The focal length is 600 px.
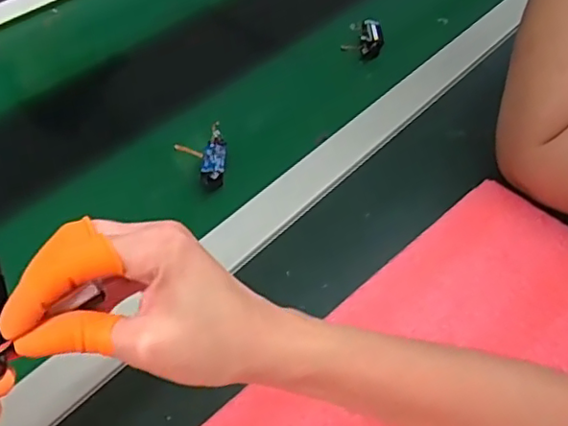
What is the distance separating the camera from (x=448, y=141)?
55.8cm

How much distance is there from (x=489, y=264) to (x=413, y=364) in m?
0.196

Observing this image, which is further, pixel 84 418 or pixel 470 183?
pixel 470 183

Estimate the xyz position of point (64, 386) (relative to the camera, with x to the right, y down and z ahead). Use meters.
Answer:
(-0.141, 0.111, 0.387)

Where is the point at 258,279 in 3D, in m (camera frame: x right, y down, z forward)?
(-0.019, 0.051, 0.458)

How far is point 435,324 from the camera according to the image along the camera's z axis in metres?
0.420

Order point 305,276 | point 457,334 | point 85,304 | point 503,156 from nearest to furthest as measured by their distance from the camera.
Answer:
1. point 85,304
2. point 457,334
3. point 305,276
4. point 503,156

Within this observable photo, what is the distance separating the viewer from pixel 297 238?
0.482m

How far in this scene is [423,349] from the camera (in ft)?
1.009

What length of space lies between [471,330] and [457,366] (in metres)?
0.116

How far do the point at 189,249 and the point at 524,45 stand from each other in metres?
0.363

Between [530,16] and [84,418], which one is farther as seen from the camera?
[530,16]

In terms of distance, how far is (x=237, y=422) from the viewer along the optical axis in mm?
370

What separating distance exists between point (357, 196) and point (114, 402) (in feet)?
0.830

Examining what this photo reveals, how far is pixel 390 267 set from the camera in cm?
45.3

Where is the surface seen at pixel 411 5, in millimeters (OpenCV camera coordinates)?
(164, -268, 778)

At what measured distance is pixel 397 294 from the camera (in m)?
0.436

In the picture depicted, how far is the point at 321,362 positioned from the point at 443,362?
0.073 metres

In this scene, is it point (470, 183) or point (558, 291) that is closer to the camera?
point (558, 291)

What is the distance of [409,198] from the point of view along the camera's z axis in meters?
0.506

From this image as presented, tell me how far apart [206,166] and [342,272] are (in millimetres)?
153

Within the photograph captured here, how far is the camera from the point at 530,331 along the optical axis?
0.424m

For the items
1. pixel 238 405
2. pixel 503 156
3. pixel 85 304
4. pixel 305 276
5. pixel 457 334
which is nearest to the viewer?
pixel 85 304
